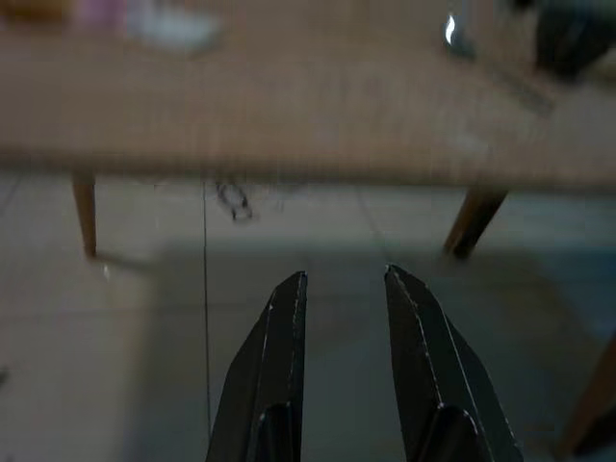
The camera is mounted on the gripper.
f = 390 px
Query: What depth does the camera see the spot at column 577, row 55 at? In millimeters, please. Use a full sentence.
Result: The z-distance from the camera to the spot at column 577, row 55 is 431 mm.
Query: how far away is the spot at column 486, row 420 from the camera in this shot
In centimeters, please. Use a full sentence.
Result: The distance from the camera to the spot at column 486, row 420 is 6.3 cm.
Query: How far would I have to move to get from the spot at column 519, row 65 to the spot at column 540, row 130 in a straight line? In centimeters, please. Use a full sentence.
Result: The spot at column 519, row 65 and the spot at column 540, row 130 sit about 20.5 cm from each other.
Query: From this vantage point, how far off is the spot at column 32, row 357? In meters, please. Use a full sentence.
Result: From the lens, the spot at column 32, row 357 is about 0.823 m away.
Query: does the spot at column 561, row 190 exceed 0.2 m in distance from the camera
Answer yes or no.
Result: Yes.
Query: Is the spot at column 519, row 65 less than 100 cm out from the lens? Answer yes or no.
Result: Yes.
